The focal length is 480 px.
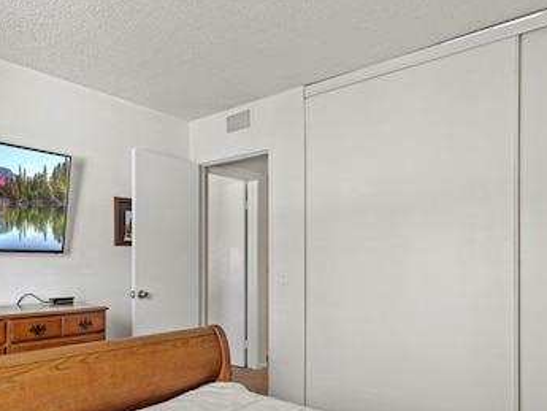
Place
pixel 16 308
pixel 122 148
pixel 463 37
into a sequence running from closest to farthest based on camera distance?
pixel 16 308 < pixel 463 37 < pixel 122 148

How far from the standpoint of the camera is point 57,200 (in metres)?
3.22

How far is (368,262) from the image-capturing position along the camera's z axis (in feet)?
11.3

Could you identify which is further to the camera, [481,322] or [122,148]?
[122,148]

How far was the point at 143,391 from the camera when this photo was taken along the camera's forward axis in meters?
1.92

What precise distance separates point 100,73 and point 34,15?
2.72 feet

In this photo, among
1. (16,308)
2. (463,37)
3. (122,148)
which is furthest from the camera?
(122,148)

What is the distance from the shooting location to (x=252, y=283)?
538 centimetres

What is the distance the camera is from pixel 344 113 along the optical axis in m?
3.67

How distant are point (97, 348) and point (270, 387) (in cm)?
228

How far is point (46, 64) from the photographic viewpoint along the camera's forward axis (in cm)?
313

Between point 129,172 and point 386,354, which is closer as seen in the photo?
point 386,354

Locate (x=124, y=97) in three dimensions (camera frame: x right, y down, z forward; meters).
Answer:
(-1.23, -0.88, 3.84)

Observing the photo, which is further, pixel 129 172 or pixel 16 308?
pixel 129 172

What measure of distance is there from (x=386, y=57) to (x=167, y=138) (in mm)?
1912

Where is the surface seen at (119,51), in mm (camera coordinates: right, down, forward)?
(-993, -977, 3026)

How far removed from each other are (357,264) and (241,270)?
7.23 feet

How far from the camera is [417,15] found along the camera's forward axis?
2.93 m

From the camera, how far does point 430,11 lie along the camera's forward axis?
2912mm

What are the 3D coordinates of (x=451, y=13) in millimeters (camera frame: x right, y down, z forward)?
(928, -1026, 2947)

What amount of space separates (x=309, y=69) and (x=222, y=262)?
2728mm

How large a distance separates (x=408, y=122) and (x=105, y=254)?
2381 millimetres

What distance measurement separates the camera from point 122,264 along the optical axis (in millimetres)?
3745
